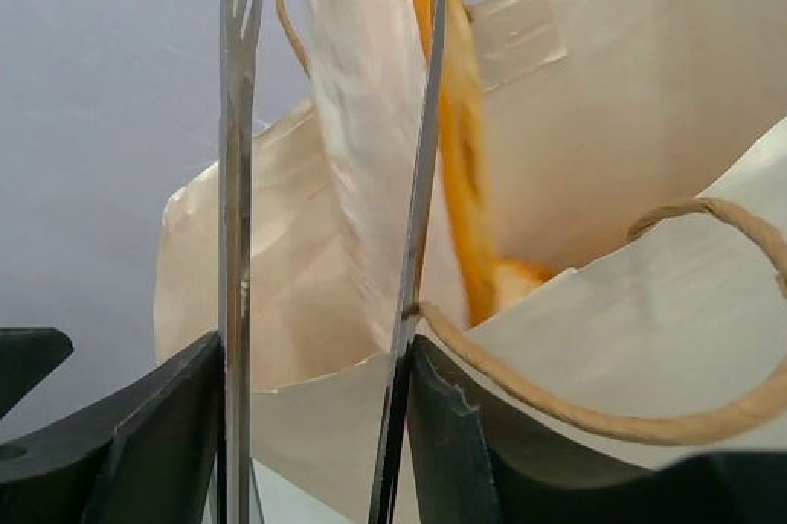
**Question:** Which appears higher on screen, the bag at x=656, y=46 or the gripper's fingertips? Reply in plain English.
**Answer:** In the image, the bag at x=656, y=46 appears higher than the gripper's fingertips.

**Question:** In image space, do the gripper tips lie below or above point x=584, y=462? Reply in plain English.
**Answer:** The gripper tips appear above point x=584, y=462 in the image.

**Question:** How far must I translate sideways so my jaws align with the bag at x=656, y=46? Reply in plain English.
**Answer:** To line the gripper up with the bag at x=656, y=46, it needs to move 15.4 centimeters to the right.

